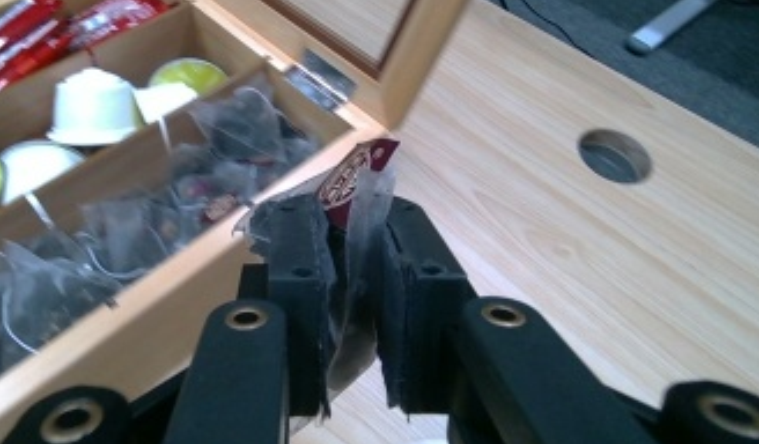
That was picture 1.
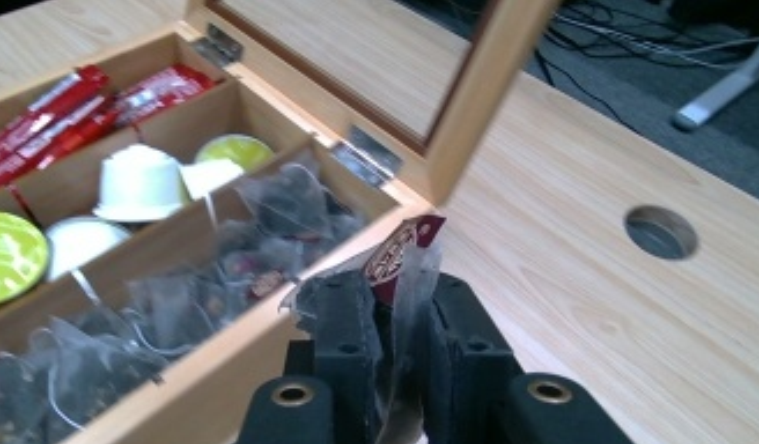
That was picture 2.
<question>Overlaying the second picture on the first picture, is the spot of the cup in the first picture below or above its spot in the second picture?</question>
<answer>above</answer>
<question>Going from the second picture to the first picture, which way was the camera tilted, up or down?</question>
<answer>down</answer>
